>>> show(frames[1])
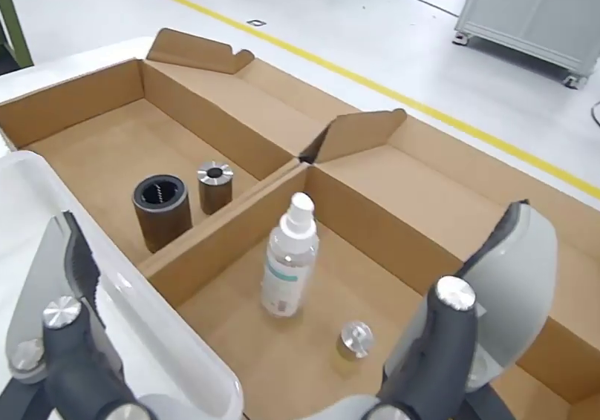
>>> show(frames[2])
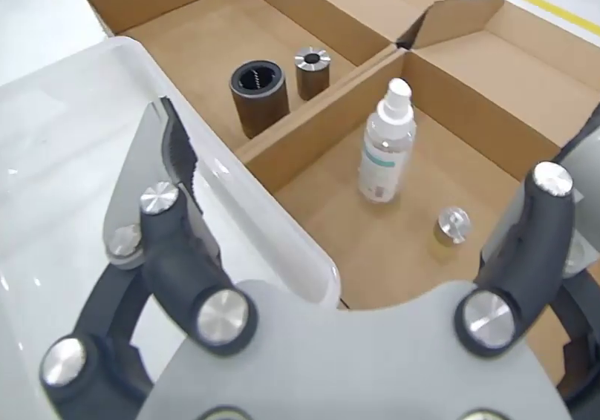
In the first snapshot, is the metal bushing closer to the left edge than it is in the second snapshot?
Yes
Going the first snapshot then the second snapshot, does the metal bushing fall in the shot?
No
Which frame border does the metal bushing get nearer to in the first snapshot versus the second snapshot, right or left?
Left
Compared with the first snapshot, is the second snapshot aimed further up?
No
